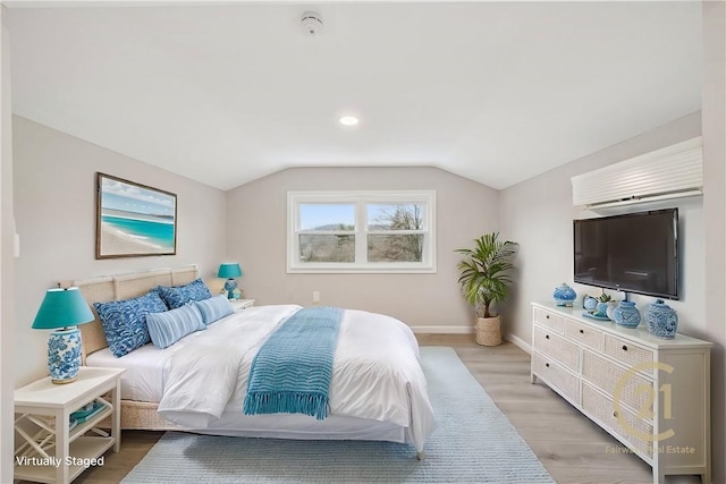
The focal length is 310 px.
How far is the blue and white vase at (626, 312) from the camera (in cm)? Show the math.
Opposite edges: (612, 314), (640, 314)
Physical size ≈ 18.6 cm
Apparent size = 640 - 612 = 28 px
Depth = focal length · physical size / apparent size = 310 · 18.6 / 28 = 205.9 cm
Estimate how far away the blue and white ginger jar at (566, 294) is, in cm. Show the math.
Opposite edges: (553, 294), (576, 294)
Physical size ≈ 21.1 cm
Apparent size = 576 - 553 = 23 px
Depth = focal length · physical size / apparent size = 310 · 21.1 / 23 = 284.4 cm
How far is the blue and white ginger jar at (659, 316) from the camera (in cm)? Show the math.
Opposite edges: (661, 299), (661, 338)
Physical size ≈ 22.4 cm
Apparent size = 338 - 299 = 39 px
Depth = focal length · physical size / apparent size = 310 · 22.4 / 39 = 178.1 cm
